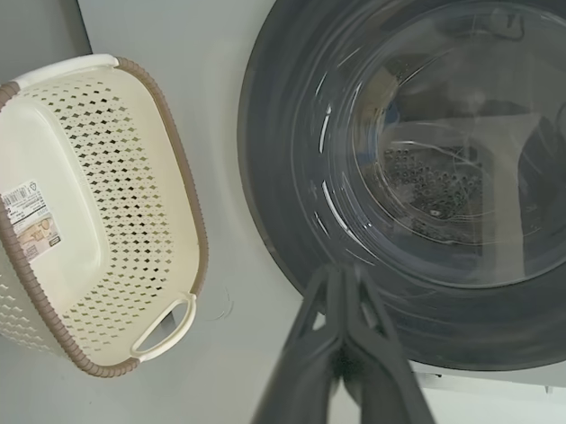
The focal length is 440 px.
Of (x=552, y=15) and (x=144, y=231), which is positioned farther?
(x=144, y=231)

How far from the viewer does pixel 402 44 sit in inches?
17.06

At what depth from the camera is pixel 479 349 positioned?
0.470 meters

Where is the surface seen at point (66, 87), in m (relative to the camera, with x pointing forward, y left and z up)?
(0.474, 0.219, 0.127)

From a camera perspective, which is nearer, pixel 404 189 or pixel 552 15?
pixel 552 15

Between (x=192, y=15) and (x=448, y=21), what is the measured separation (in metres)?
0.267

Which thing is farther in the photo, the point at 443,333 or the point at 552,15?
the point at 443,333

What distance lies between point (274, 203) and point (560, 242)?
31.2cm

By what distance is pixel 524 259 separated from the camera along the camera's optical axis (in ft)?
1.505

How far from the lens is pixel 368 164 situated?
504mm

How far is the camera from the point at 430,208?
0.498 m

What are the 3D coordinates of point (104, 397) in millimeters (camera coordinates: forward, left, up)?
(641, 245, -258)

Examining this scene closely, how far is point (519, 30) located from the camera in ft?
1.261

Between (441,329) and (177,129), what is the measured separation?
386 mm

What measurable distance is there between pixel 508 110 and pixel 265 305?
37.9 cm

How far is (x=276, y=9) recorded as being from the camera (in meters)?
0.423

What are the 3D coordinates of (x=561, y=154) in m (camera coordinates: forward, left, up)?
(0.416, -0.282, 0.058)

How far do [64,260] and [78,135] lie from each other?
0.155 meters

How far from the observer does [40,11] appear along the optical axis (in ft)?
1.856

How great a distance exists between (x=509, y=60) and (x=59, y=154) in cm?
50.4

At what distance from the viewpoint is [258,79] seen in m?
0.451
